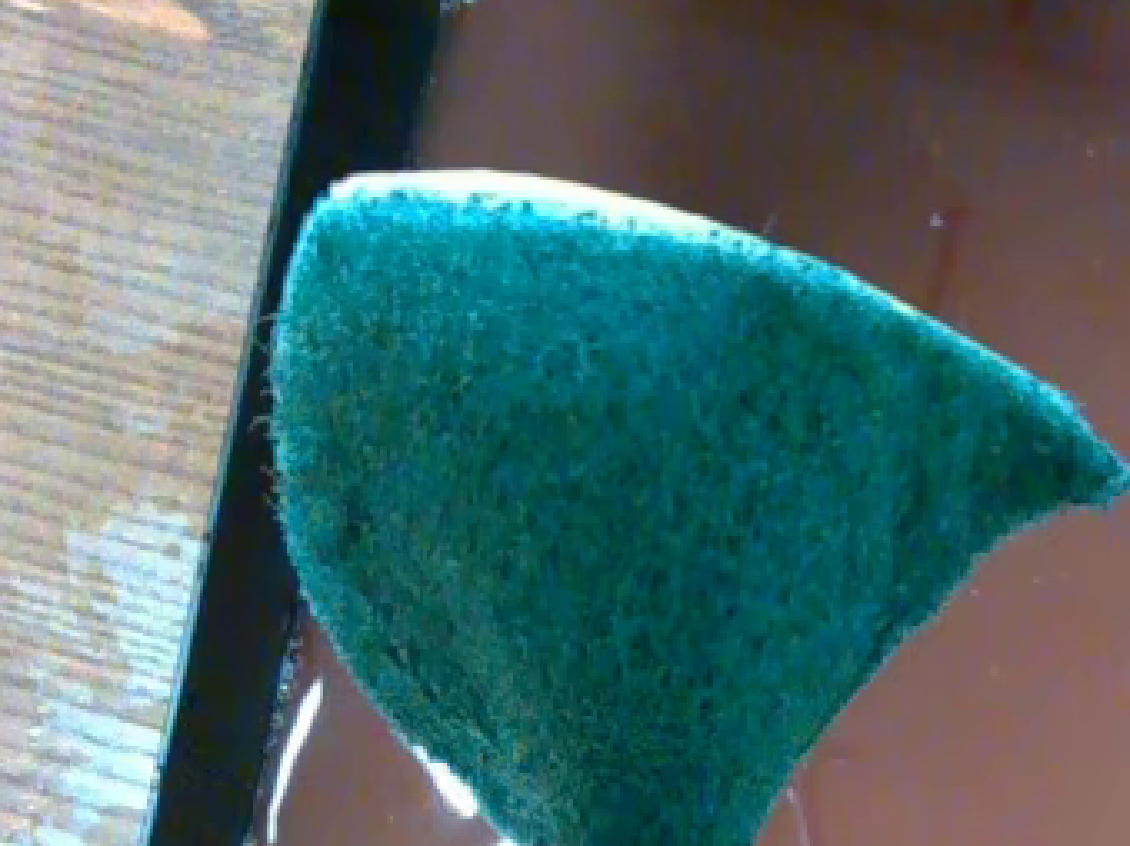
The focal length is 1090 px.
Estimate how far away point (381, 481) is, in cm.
8.0
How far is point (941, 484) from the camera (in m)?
0.08
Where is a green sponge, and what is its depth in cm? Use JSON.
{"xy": [658, 471], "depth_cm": 7.5}
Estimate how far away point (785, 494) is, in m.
0.07
